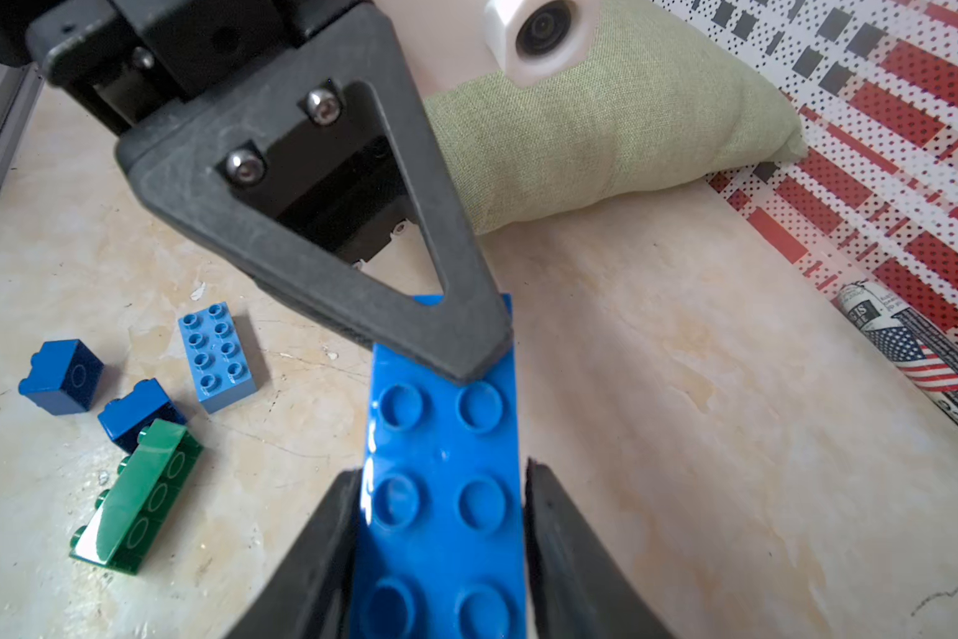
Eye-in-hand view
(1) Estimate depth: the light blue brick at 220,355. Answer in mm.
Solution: Depth: 279mm.
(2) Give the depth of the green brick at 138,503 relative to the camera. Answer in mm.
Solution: 213mm, roughly.
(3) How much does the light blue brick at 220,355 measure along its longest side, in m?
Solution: It's about 0.068m long.
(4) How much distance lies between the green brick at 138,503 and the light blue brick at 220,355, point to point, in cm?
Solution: 8.7cm or so.
